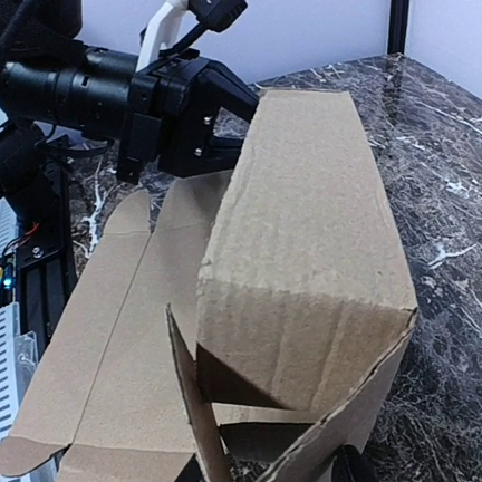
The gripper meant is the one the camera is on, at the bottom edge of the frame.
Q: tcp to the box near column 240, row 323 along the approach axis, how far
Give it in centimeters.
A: I'd say 1 centimeter.
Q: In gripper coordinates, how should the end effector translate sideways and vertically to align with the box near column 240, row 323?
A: Move the gripper 0.009 meters left and 0.038 meters up.
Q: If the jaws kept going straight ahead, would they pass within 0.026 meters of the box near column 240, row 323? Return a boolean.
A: false
